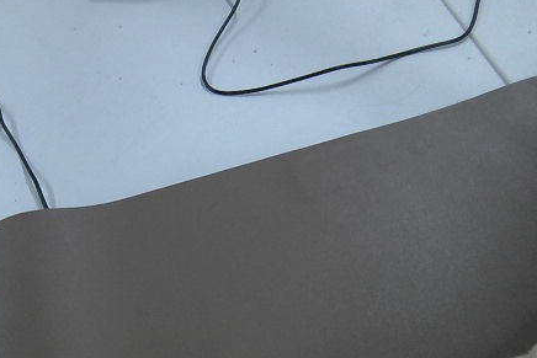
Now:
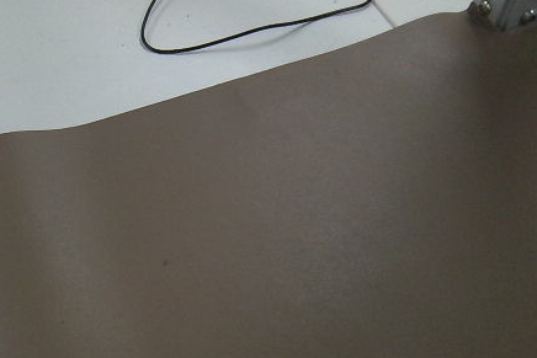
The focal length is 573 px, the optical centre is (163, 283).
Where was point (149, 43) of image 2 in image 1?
[210, 83]
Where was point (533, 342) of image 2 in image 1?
out of view
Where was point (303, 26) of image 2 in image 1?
[385, 64]
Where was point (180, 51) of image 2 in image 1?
[243, 92]
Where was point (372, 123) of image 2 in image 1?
[452, 216]
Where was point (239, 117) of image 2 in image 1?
[290, 200]
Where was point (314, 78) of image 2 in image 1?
[384, 153]
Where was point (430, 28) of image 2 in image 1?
[534, 93]
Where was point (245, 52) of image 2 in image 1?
[316, 94]
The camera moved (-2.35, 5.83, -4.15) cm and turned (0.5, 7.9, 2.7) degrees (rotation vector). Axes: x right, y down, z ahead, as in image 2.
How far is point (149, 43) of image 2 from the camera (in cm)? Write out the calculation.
In image 1: (210, 83)
Lens distortion: small
Without the rotation = (210, 83) rotated by (-0.5, -7.9, -2.7) degrees = (122, 89)
Parallax in y = 89 - 43 = 46 px
Pixels from centre = 89 - 283 = -194 px
Depth = (focal length * move down - pixels from centre * move ahead) / parallax = (573 * 5.83 - (-194) * (-4.15)) / 46 = (3340.59 - 805.1) / 46 = 2535.49 / 46 = 55.1 cm
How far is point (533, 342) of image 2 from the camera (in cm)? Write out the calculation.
In image 1: out of view, so can't triangulate
Depth by eye ~ 25.9 cm
